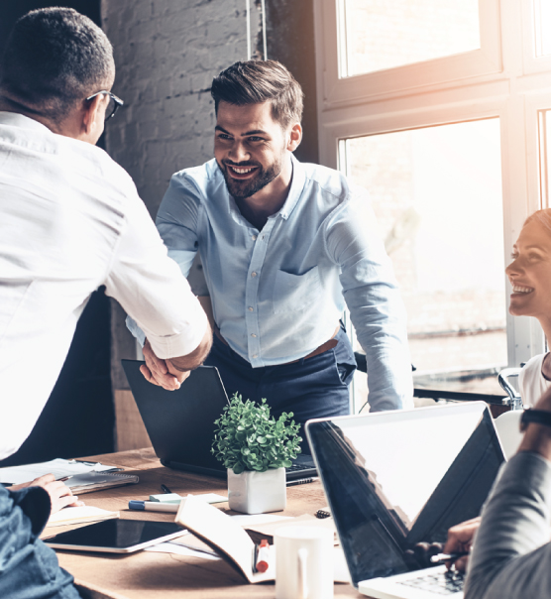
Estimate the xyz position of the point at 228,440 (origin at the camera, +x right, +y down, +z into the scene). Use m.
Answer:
(-0.09, 0.28, 1.48)

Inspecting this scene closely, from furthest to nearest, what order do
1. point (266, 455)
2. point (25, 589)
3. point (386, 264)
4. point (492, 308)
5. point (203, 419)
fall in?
1. point (492, 308)
2. point (386, 264)
3. point (203, 419)
4. point (266, 455)
5. point (25, 589)

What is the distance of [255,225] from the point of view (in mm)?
2327

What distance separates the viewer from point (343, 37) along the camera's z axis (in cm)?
315

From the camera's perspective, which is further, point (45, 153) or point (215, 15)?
point (215, 15)

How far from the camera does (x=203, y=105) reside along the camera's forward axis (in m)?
3.41

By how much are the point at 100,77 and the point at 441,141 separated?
75.1 inches

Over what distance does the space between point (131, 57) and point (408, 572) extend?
3.25 m

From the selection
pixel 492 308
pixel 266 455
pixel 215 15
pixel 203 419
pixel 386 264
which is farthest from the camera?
pixel 215 15

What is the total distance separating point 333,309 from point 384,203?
1031mm

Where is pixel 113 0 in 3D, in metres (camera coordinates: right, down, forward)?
(-0.83, -1.52, 3.79)

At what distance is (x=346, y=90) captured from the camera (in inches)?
123

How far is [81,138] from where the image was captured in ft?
4.14

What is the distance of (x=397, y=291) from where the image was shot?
80.7 inches

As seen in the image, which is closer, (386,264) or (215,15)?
(386,264)

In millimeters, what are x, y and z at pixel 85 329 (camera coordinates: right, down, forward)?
(-958, 153, 3754)

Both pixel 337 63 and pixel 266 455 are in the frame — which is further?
pixel 337 63

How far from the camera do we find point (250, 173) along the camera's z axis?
7.21 feet

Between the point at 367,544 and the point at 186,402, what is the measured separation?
2.57 ft

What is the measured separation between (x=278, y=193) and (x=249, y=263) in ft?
0.77

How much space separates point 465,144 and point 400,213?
0.44 metres

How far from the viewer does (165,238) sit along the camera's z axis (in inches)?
89.9

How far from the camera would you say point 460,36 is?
8.98 feet
